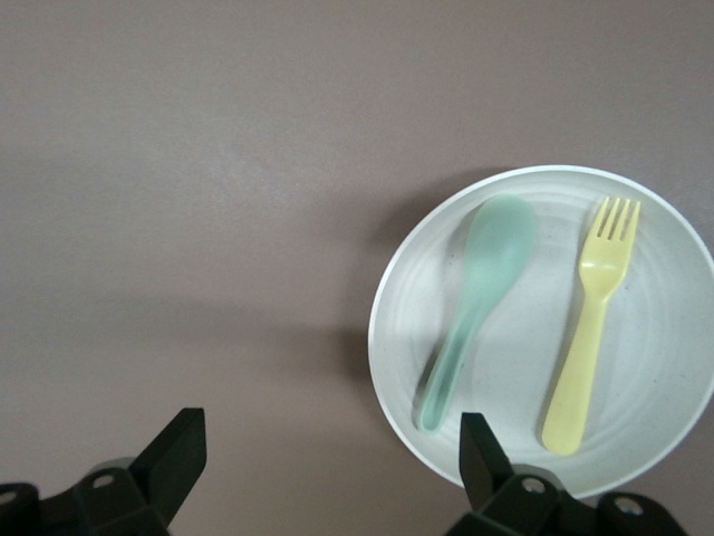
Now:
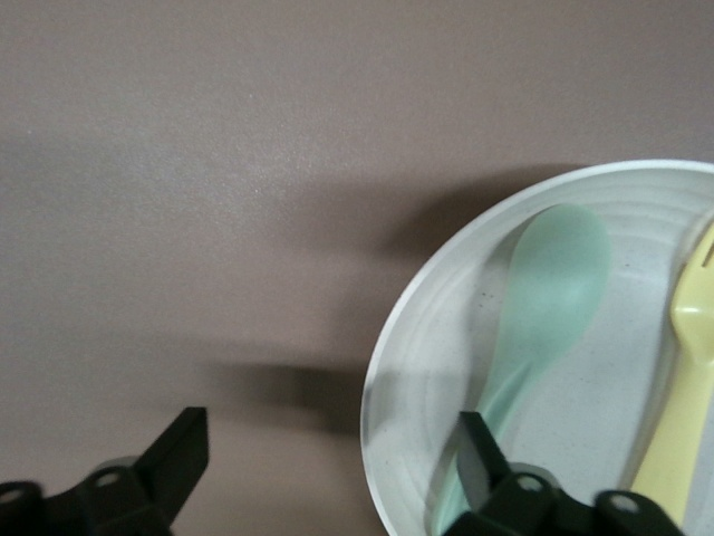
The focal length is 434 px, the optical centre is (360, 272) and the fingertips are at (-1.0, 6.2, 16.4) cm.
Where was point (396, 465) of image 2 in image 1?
[393, 378]
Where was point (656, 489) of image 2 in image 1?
[569, 391]
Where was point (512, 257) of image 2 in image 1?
[469, 230]
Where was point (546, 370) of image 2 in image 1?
[496, 308]
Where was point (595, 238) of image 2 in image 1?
[524, 216]
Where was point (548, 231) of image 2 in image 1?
[493, 212]
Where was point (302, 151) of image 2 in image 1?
[329, 158]
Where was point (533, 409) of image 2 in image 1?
[487, 337]
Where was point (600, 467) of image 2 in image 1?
[534, 377]
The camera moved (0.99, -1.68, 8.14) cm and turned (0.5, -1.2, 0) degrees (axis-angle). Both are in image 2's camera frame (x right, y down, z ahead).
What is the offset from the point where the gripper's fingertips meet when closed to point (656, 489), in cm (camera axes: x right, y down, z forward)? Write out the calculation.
Same point in image 1: (569, 391)
Lens distortion: small
Without the rotation = (569, 391) rotated by (-0.5, 1.2, 0) degrees = (581, 396)
Shift in y = 396 − 489 = -93 px
Pixels from centre = 396 − 272 = 124 px
Depth = (focal length × move down − pixels from centre × move ahead) / shift = (434 × (-1.68) − 124 × 8.14) / (-93) = (-729.12 − 1009.36) / (-93) = -1738.48 / (-93) = 18.7 cm
Right of the camera ≈ 12.9 cm
Down from the camera ≈ 9.5 cm
From the fingertips = (right, down, depth) − fingertips = (12.9, 9.5, 18.7) − (-1.0, 6.2, 16.4) = (13.9, 3.3, 2.3) cm
If I closed now, would that point be between the fingertips? no
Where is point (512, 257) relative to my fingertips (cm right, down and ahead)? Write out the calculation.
Same point in image 1: (469, 230)
Lens distortion: small
Without the rotation = (469, 230) rotated by (-0.5, 1.2, 0) degrees = (479, 234)
Shift in x = 479 − 512 = -33 px
Pixels from centre = 479 − 360 = 119 px
Depth = (focal length × move right − pixels from centre × move ahead) / shift = (434 × 0.99 − 119 × 8.14) / (-33) = (429.66 − 968.66) / (-33) = -539 / (-33) = 16.3 cm
Right of the camera = (x − centre x) × depth / focal length = (512 − 360) × 16.3 / 434 = 5.7 cm
Down from the camera = (y − centre y) × depth / focal length = (257 − 272) × 16.3 / 434 = -0.6 cm
From the fingertips = (right, down, depth) − fingertips = (5.7, -0.6, 16.3) − (-1.0, 6.2, 16.4) = (6.7, -6.8, -0.1) cm
If I closed now, would that point be between the fingertips? no
